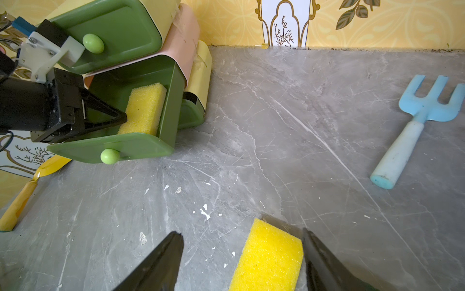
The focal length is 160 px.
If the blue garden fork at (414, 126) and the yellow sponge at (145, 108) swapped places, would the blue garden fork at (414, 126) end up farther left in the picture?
yes
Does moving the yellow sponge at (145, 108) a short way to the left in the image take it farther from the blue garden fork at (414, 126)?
yes
